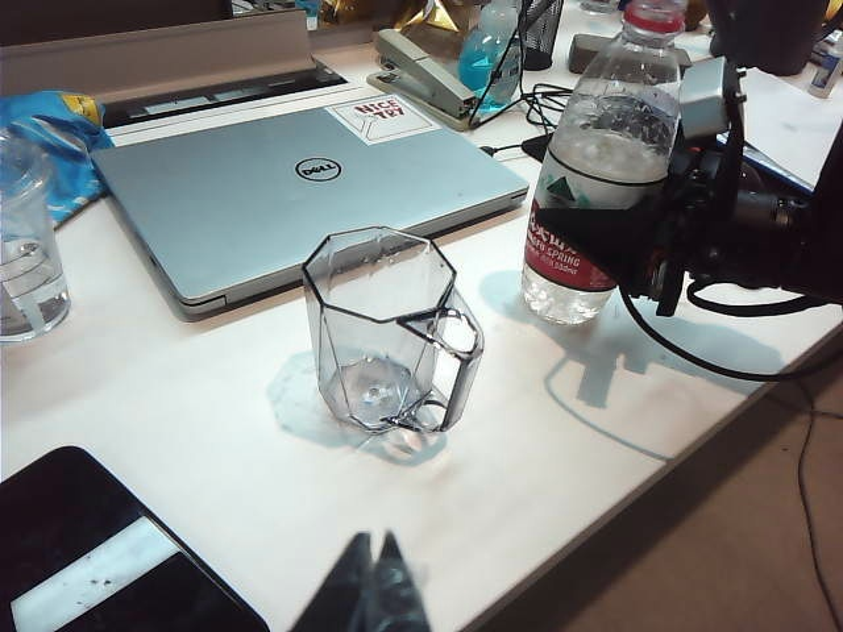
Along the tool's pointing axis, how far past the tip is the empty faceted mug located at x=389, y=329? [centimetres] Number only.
18.9
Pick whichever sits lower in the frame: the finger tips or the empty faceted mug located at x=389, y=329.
the finger tips
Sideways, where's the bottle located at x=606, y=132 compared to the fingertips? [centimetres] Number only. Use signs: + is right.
+10.5
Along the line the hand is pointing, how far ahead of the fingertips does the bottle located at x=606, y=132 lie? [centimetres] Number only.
28.5
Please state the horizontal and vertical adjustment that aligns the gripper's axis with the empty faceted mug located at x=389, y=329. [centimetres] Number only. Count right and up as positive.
(-1.4, -6.8)
